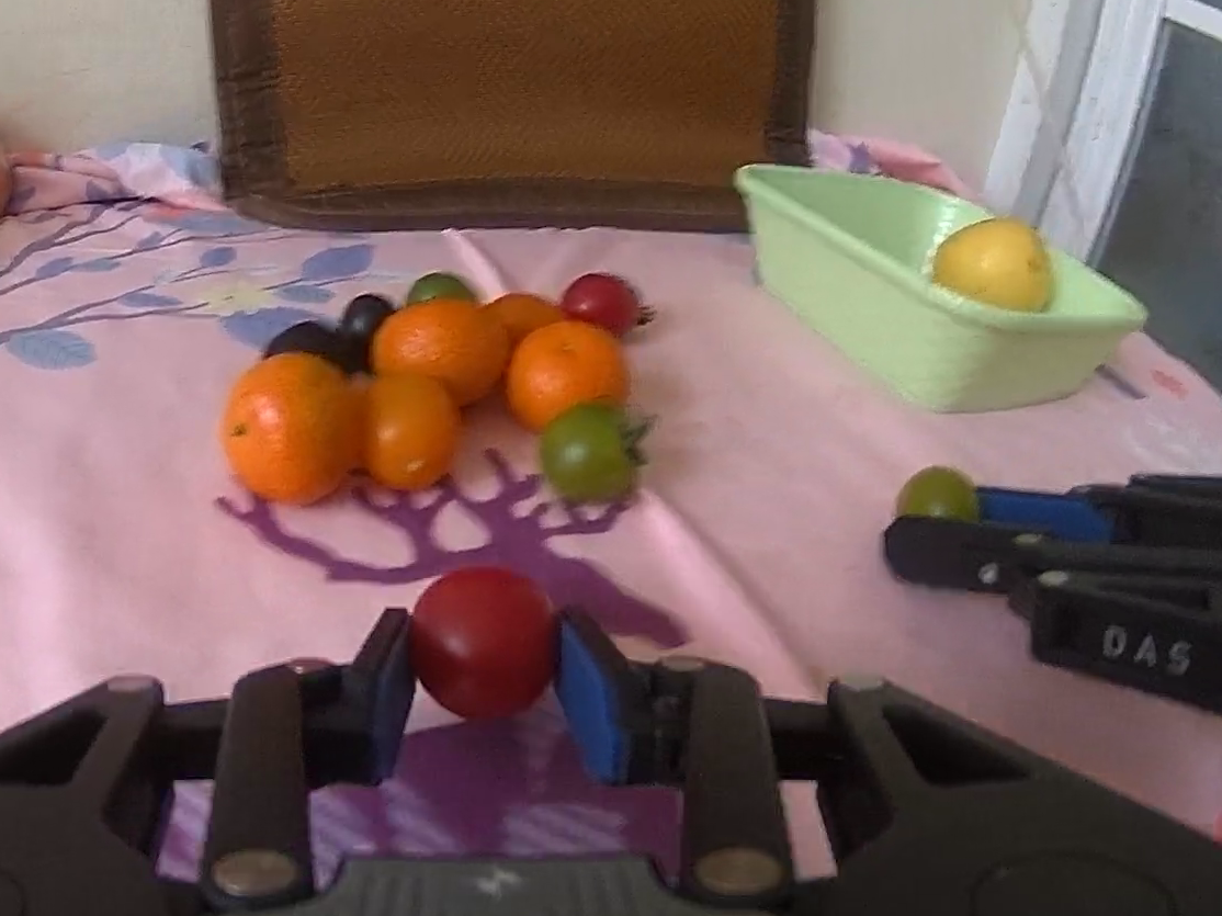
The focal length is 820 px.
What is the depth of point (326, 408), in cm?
20.2
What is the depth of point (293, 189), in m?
0.43
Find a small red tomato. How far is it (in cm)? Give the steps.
Pixel: (478, 625)
Opposite edges: (482, 567), (482, 717)
Span in pixels = 717 - 567 = 150 px
Physical span ≈ 2.7 cm
Depth = focal length * physical span / span in pixels = 820 * 2.7 / 150 = 14.8 cm
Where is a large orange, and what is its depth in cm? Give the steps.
Pixel: (290, 422)
Opposite edges: (272, 500), (313, 356)
Span in pixels = sqrt((313 - 272)^2 + (500 - 356)^2) = 150 px
Physical span ≈ 3.8 cm
Depth = focal length * physical span / span in pixels = 820 * 3.8 / 150 = 20.8 cm
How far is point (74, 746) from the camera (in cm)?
8.1
